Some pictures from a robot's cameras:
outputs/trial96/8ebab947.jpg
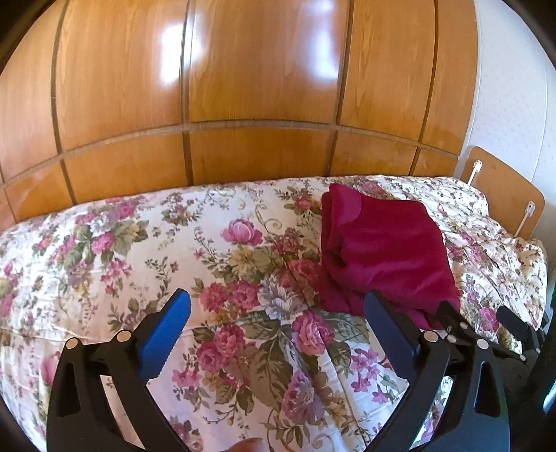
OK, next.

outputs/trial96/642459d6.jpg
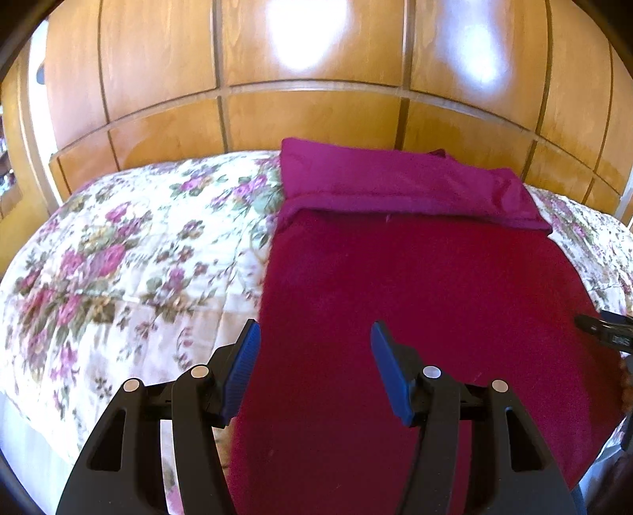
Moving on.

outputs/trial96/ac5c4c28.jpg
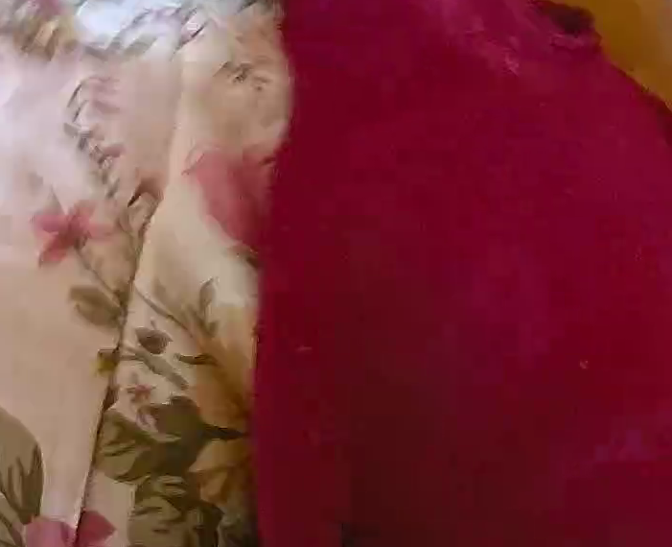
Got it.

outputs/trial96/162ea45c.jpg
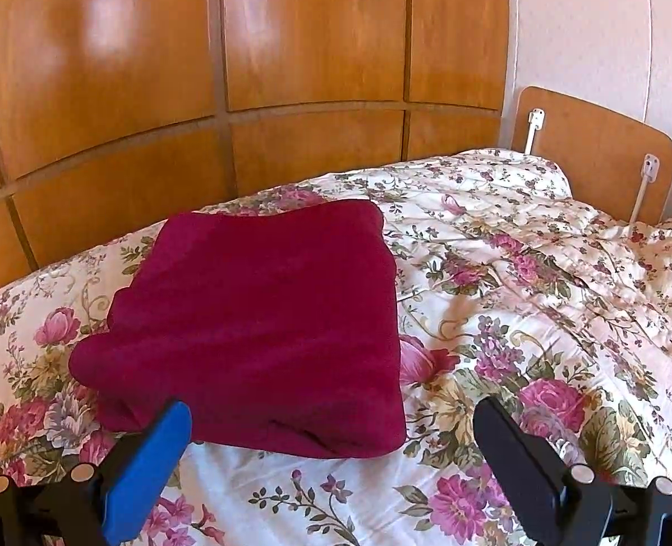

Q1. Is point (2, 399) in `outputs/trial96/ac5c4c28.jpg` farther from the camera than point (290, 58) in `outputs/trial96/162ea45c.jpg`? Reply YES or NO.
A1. NO

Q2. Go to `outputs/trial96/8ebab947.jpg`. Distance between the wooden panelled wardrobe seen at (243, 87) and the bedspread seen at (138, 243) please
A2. ~0.370 meters

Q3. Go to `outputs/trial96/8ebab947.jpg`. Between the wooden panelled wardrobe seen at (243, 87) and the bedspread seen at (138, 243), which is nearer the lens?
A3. The bedspread

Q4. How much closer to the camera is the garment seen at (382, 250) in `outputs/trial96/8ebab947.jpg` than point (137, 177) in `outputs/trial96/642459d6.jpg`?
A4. 0.130 meters

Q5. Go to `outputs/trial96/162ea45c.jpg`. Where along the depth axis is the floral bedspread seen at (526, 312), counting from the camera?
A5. ~0.315 meters

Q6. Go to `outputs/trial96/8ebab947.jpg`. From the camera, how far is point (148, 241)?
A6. ~0.304 meters

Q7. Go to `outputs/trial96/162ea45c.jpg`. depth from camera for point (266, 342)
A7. ~0.196 meters

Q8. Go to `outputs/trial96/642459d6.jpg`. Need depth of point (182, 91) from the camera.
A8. ~0.360 meters

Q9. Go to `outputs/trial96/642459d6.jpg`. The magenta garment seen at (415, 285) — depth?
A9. ~0.183 meters

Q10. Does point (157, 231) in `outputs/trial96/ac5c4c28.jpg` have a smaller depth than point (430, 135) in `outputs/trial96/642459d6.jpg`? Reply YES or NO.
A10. YES

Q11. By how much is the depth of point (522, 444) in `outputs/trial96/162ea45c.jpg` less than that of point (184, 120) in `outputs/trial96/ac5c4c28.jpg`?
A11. 0.083 meters

